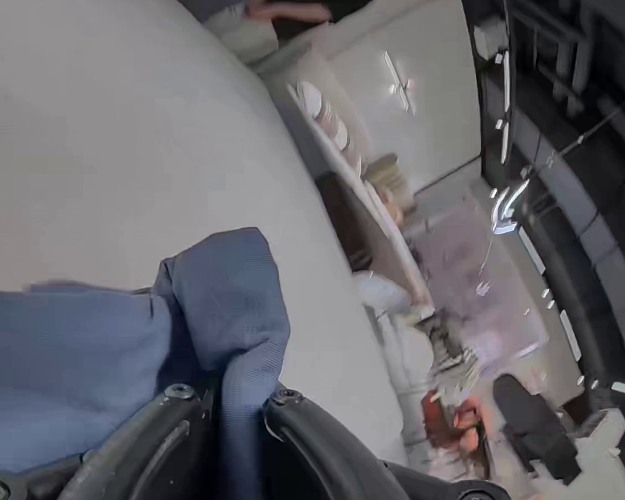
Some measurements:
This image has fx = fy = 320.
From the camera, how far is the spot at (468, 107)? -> 432.6 cm
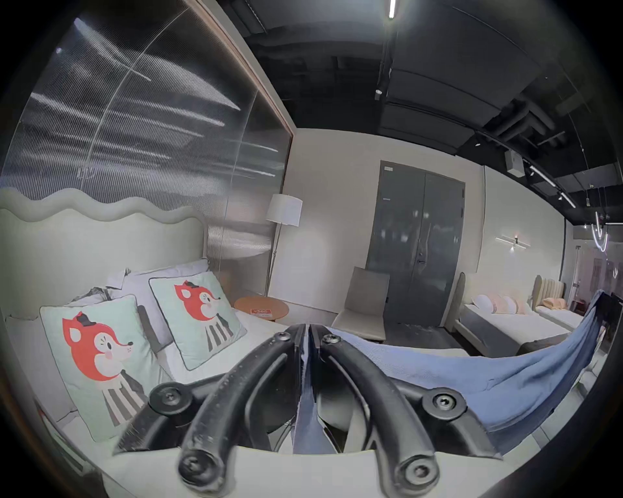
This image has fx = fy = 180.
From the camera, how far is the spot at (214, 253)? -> 142.7 cm
